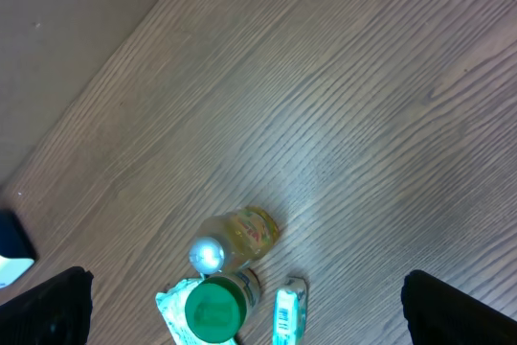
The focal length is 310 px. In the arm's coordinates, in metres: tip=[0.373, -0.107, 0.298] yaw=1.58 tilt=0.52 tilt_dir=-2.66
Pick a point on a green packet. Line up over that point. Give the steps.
Green packet: pixel (290, 301)
Spot straight below the gripper: (317, 207)
Offset right in the picture ≈ -0.027 m
Offset up in the picture ≈ -0.101 m
Picture right, in the arm's axes = (cos(yaw), sin(yaw)) = (cos(1.58), sin(1.58)) = (-0.009, 1.000)
Picture up, in the arm's axes = (-sin(yaw), cos(yaw)) = (-1.000, -0.009)
Move = offset right × picture right + offset up × picture up = -0.027 × (-0.009, 1.000) + (-0.101) × (-1.000, -0.009) = (0.101, -0.026) m
Goal = tip + move = (0.373, -0.107) + (0.101, -0.026) = (0.474, -0.133) m
Length of the move = √(0.101² + (-0.026)²) = 0.104 m
Lined up before moving (within 0.02 m)? 0.104 ≥ 0.02, so no
